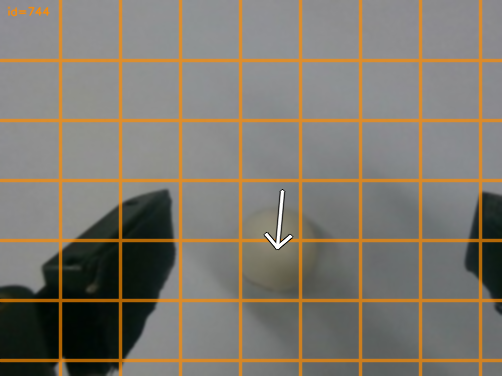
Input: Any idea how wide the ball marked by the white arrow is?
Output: Approximately 4.0cm
